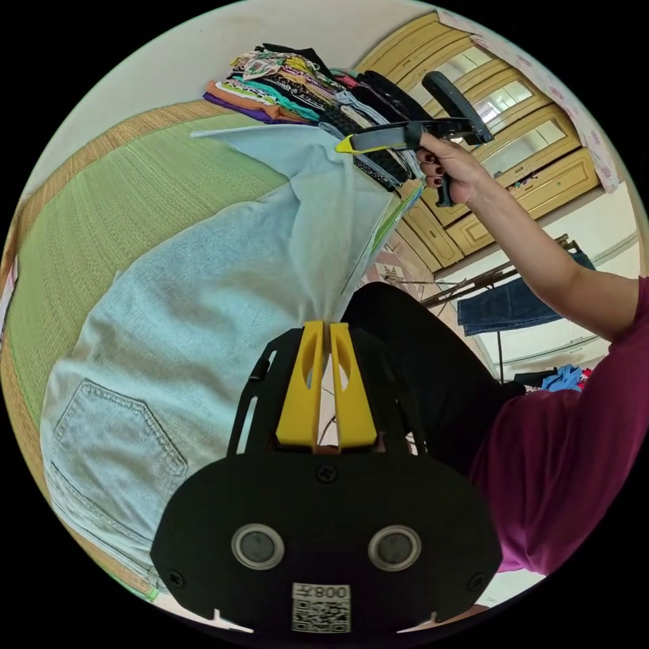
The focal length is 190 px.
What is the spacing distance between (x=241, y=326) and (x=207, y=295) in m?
0.081

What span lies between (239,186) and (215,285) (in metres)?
0.306

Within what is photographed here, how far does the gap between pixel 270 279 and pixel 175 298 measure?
173 millimetres

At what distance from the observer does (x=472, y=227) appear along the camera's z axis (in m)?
1.555

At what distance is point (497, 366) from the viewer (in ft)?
8.497

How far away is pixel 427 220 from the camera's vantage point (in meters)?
1.810

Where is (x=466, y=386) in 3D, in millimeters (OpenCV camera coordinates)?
(317, 125, 357)

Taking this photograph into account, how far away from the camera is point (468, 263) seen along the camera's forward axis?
1.861m

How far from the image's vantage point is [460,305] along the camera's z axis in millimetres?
1280

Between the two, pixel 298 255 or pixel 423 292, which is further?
pixel 423 292

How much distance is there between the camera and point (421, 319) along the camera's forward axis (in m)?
0.432

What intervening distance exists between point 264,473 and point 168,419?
27.8 centimetres

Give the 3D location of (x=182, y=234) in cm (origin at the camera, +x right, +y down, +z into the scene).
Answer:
(-26.8, -17.8, 26.3)

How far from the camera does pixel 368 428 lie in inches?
2.58

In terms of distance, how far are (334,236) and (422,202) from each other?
6.572ft

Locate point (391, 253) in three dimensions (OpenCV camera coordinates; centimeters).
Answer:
(73.1, -88.1, 199.5)

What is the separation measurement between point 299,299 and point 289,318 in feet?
0.154

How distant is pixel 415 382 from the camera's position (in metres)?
0.365

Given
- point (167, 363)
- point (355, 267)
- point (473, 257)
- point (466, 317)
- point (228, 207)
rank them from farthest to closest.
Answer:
point (473, 257), point (466, 317), point (355, 267), point (228, 207), point (167, 363)

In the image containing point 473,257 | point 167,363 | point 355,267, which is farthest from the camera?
point 473,257

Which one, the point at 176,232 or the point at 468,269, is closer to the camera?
the point at 176,232

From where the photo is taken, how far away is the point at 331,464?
1.96 inches

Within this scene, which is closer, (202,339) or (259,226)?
(202,339)
